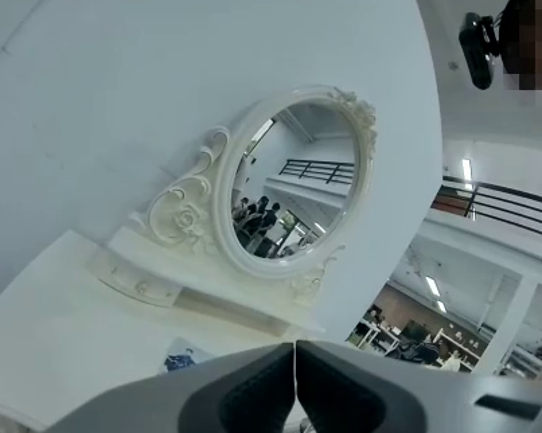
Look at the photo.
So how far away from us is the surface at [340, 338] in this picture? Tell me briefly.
I'd say 100.3 centimetres.
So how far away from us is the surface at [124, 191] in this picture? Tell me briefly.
I'd say 47.0 centimetres.
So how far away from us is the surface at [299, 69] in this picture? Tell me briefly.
I'd say 56.3 centimetres.
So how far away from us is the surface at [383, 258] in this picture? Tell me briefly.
I'd say 97.8 centimetres.
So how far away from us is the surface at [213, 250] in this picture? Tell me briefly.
I'd say 56.1 centimetres.
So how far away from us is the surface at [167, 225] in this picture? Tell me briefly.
I'd say 48.5 centimetres.
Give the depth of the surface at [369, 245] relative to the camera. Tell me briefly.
Approximately 87.5 centimetres.
